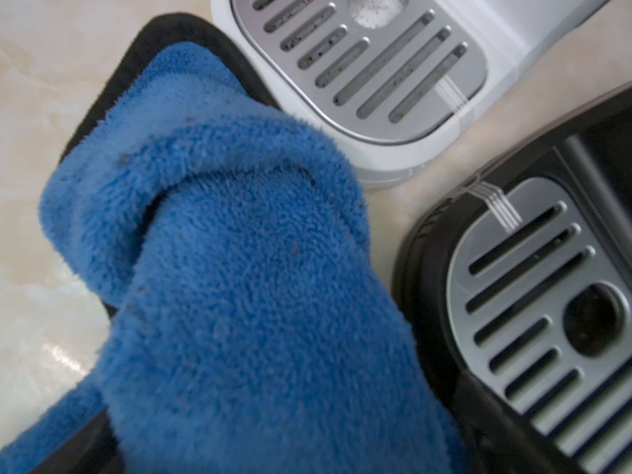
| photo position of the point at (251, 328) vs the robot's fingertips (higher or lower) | Higher. |
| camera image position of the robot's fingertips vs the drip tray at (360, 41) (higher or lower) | Lower. |
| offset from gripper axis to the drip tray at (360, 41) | Right: 0.02 m, up: 0.09 m. |
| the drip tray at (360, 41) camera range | 0.12 m. |
